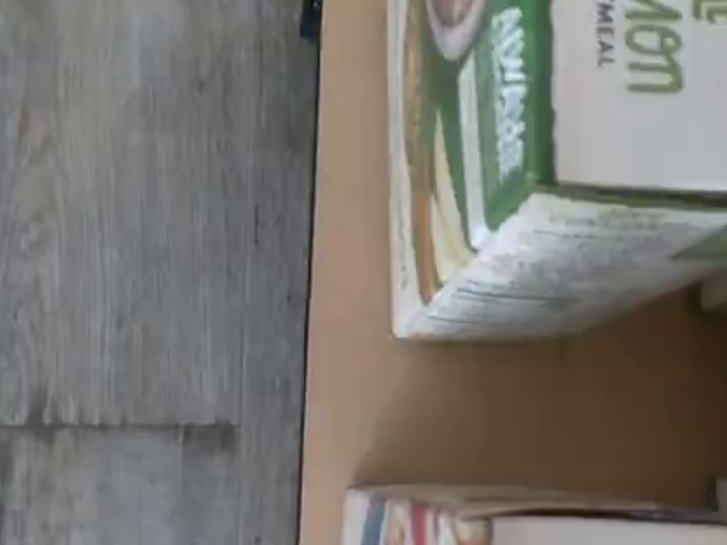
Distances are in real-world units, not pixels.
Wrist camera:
The distance of point x=324, y=243 from point x=240, y=215 is about nine centimetres.
Point x=240, y=215 is at a depth of forty-five centimetres.
From where the picture was taken, point x=285, y=409 is about forty-four centimetres away.
